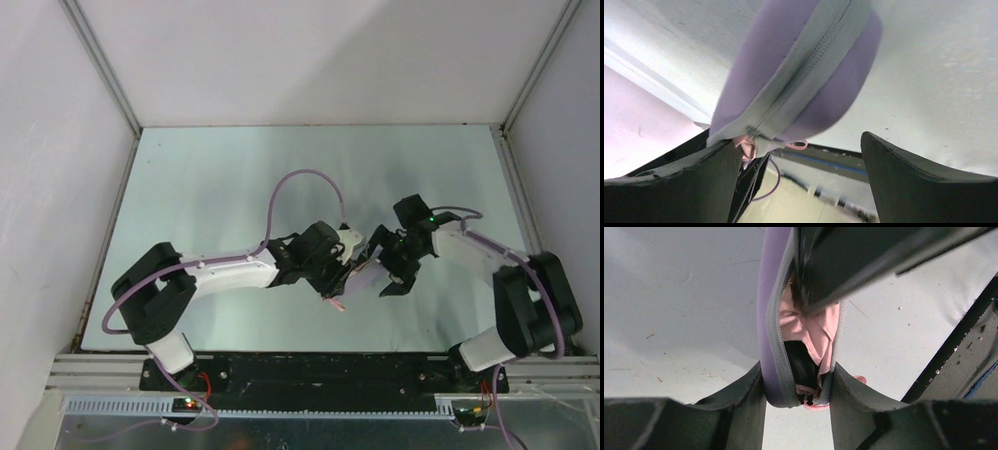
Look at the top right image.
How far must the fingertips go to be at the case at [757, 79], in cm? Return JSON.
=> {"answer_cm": 6.0}
